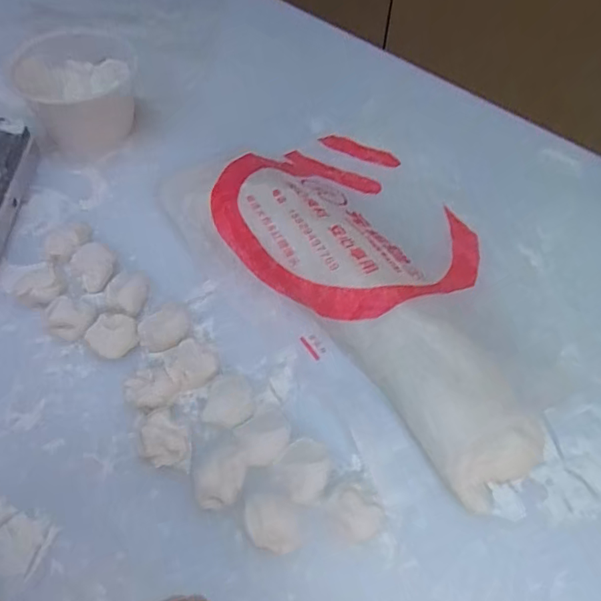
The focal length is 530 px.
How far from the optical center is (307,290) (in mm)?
494

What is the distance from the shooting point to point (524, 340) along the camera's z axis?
48.7 centimetres

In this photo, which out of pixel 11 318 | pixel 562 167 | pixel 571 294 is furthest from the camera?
pixel 562 167

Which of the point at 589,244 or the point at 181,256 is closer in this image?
the point at 181,256

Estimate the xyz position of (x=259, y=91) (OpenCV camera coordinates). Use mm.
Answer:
(-82, -418, 1061)

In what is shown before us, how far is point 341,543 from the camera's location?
396mm

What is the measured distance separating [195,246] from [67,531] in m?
0.273

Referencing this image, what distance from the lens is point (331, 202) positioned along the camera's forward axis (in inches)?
21.71

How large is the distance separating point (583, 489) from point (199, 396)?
32.6 cm

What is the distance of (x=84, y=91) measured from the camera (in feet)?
2.237

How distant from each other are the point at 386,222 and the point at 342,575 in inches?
13.57

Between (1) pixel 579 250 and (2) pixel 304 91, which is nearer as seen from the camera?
(1) pixel 579 250

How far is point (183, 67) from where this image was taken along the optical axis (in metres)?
0.839

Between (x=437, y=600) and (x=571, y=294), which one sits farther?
(x=571, y=294)

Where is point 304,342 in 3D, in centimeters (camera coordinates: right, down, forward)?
(0.3, 4.0, 49.5)

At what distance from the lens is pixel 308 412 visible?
458 millimetres

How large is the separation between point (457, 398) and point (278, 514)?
0.544 ft

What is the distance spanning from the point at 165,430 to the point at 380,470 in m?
0.175

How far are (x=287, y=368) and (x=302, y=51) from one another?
0.766m

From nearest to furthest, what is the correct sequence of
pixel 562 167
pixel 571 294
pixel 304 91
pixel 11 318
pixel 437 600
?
pixel 437 600, pixel 11 318, pixel 571 294, pixel 562 167, pixel 304 91

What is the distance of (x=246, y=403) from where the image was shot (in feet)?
1.452

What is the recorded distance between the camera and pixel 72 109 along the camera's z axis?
562mm

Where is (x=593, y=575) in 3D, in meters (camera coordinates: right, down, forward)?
(0.218, 0.204, 0.395)
